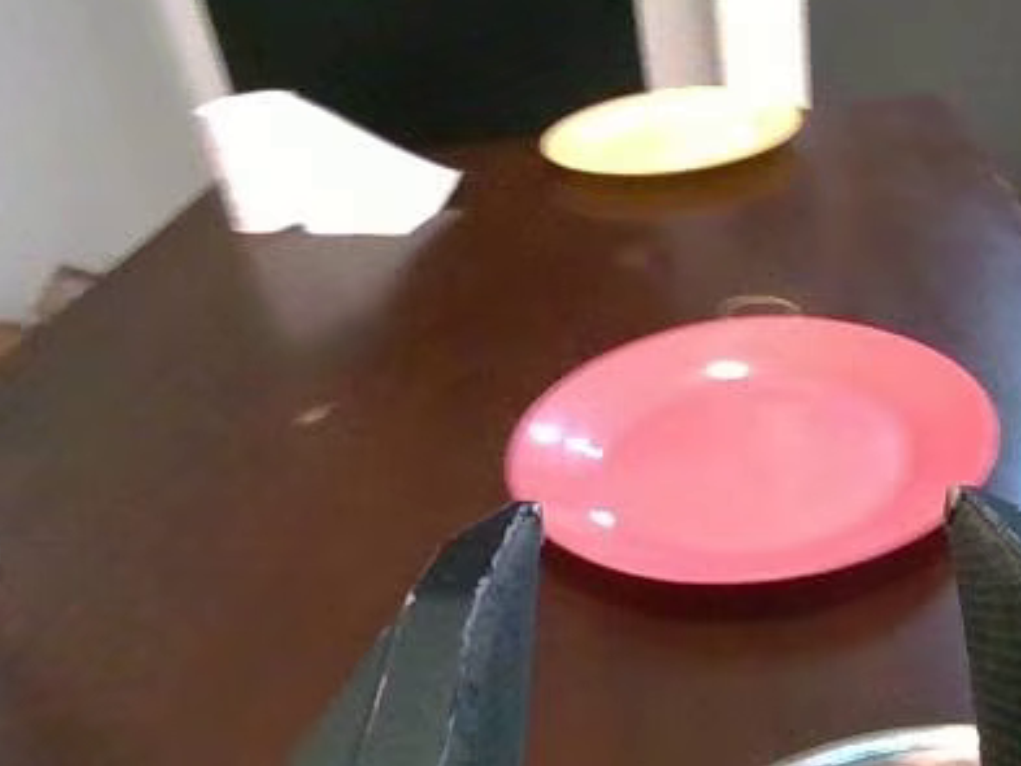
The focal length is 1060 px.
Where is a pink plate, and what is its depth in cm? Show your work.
Position in the image: (775, 447)
Endpoints: (507, 450), (996, 450)
Apparent span = 996 − 507 = 489 px
Physical span ≈ 20.8 cm
Depth = focal length × physical span / apparent span = 1060 × 20.8 / 489 = 45.1 cm
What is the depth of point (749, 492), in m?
0.444
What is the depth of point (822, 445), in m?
0.466
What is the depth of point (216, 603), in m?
0.422
